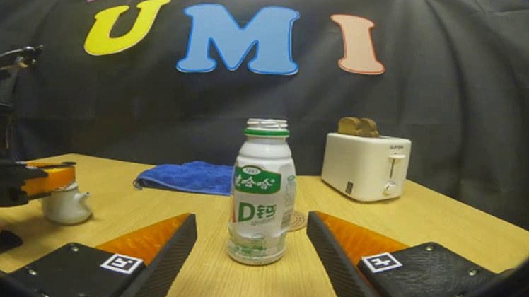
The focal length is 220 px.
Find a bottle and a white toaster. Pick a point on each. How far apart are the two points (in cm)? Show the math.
Bottle: pixel (264, 181), depth: about 18.1 cm
White toaster: pixel (365, 160), depth: about 36.7 cm
Offset in the image plane: about 22.9 cm
Depth offset = 36.7 - 18.1 = 18.6 cm
Straight-line distance = sqrt(offset in the image plane^2 + depth offset^2) = sqrt(22.9^2 + 18.6^2) = 29.5 cm
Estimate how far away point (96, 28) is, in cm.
52.7
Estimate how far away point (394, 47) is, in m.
0.473
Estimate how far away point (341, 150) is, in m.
0.455
